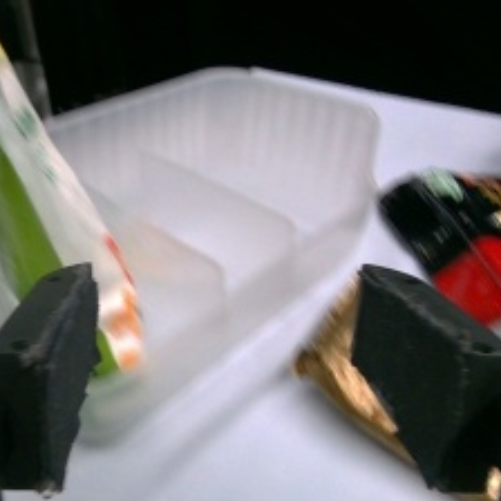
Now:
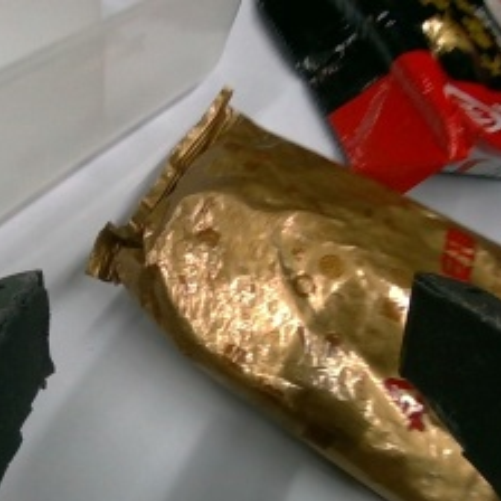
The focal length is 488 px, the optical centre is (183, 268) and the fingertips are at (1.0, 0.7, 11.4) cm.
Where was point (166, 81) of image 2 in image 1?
[325, 267]
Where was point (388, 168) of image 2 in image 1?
[473, 313]
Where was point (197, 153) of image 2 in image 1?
[347, 308]
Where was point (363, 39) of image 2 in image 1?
[452, 228]
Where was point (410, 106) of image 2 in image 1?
[485, 272]
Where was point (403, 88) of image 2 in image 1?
[479, 260]
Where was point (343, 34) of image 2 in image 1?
[437, 226]
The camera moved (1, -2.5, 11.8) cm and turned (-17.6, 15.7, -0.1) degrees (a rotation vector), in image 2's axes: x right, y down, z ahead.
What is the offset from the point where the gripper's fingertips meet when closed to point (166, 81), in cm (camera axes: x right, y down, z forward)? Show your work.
In image 1: (325, 267)
Lens distortion: small
With the camera's turn undone = (325, 267) rotated by (17.6, -15.7, 0.1) degrees = (190, 115)
Shift in y = 115 − 81 = 34 px
Pixels from centre = 115 − 268 = -153 px
Depth = (focal length × move down − pixels from centre × move ahead) / shift = (488 × (-2.5) − (-153) × 11.8) / 34 = (-1220 − (-1805.4)) / 34 = 585.4 / 34 = 17.2 cm
Right of the camera = (x − centre x) × depth / focal length = (166 − 183) × 17.2 / 488 = -0.6 cm
Down from the camera = (y − centre y) × depth / focal length = (81 − 268) × 17.2 / 488 = -6.6 cm
From the fingertips = (right, down, depth) − fingertips = (-0.6, -6.6, 17.2) − (1.0, 0.7, 11.4) = (-1.6, -7.3, 5.8) cm
Would closing now pinch that exact spot? no
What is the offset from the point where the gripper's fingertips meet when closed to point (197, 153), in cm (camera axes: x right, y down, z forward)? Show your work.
In image 1: (347, 308)
Lens distortion: small
With the camera's turn undone = (347, 308) rotated by (17.6, -15.7, 0.1) degrees = (209, 157)
Shift in x = 209 − 197 = 12 px
Pixels from centre = 209 − 183 = 26 px
Depth = (focal length × move right − pixels from centre × move ahead) / shift = (488 × 1 − 26 × 11.8) / 12 = (488 − 306.8) / 12 = 181.2 / 12 = 15.1 cm
Right of the camera = (x − centre x) × depth / focal length = (197 − 183) × 15.1 / 488 = 0.4 cm
Down from the camera = (y − centre y) × depth / focal length = (153 − 268) × 15.1 / 488 = -3.6 cm
From the fingertips = (right, down, depth) − fingertips = (0.4, -3.6, 15.1) − (1.0, 0.7, 11.4) = (-0.6, -4.3, 3.7) cm
Would closing now pinch that exact spot? no
